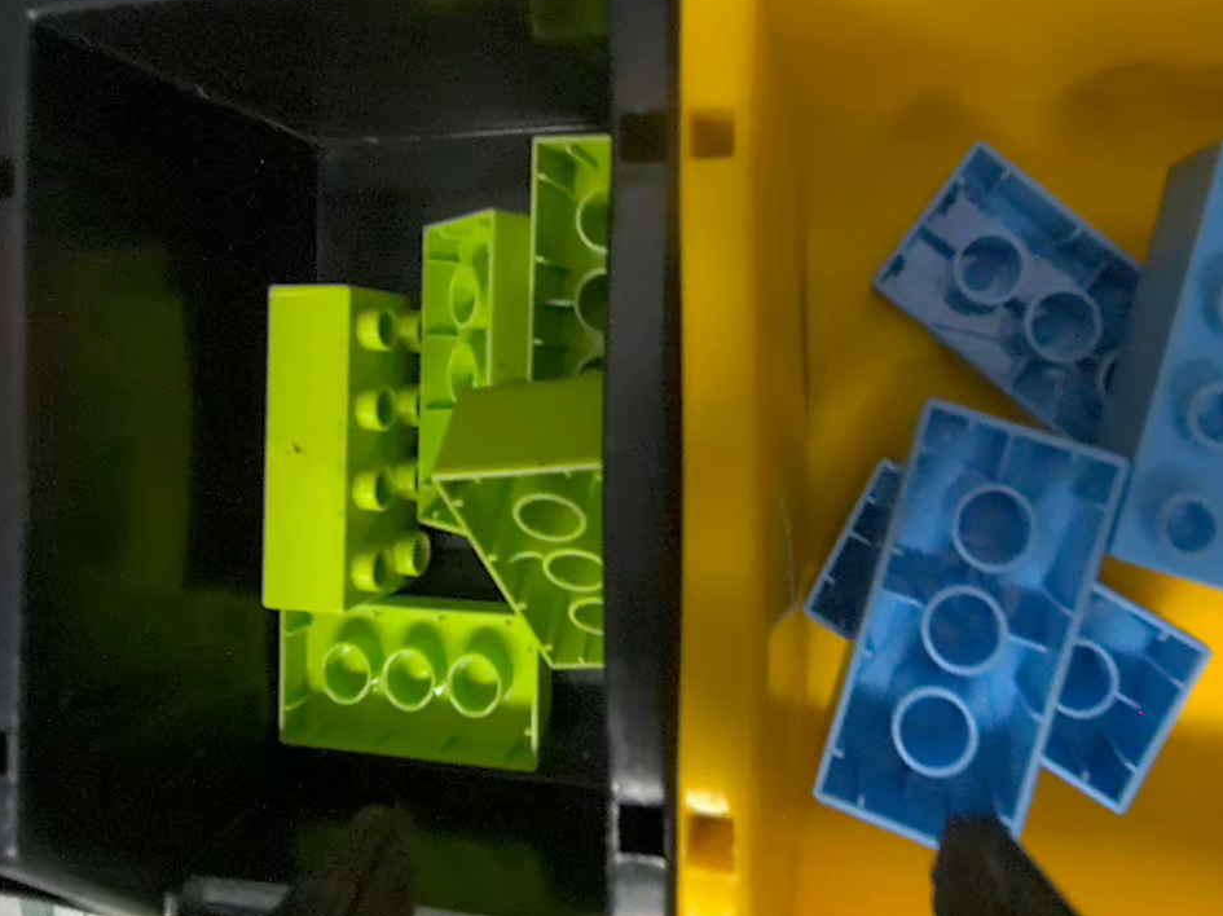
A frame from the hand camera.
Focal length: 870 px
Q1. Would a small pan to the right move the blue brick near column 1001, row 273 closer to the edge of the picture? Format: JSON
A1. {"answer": "no"}

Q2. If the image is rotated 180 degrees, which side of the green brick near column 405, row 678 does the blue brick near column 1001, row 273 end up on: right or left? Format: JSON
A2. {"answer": "left"}

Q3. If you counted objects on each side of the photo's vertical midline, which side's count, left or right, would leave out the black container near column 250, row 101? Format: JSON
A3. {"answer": "right"}

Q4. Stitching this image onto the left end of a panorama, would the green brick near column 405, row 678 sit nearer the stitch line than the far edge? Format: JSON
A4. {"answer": "no"}

